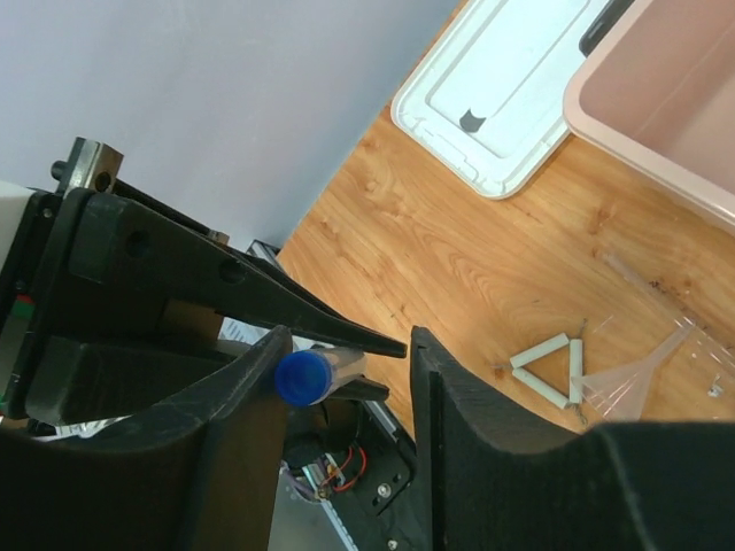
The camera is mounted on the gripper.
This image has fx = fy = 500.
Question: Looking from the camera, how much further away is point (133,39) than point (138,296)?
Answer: The additional distance from the camera to point (133,39), beyond point (138,296), is 33.9 cm.

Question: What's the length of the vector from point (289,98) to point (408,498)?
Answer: Point (289,98) and point (408,498) are 48.7 cm apart.

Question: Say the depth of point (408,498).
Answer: The distance between the lens and point (408,498) is 49.5 cm.

